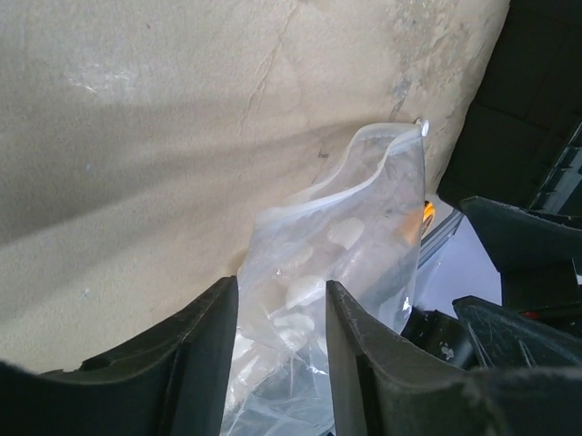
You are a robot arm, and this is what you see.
Prompt: what is the distance from camera to the spot at pixel 458,49 minus the distance to the spot at pixel 221,340
In centimetres, please.
Response: 21.9

Prompt: what is the distance from camera to the spot at pixel 396,45 minus the distance to the spot at pixel 35,222
In centimetres, please.
Response: 11.6

Prompt: what is the distance from camera to the spot at pixel 523,256 minus the distance to the spot at pixel 69,231
In centimetres, please.
Response: 13.8

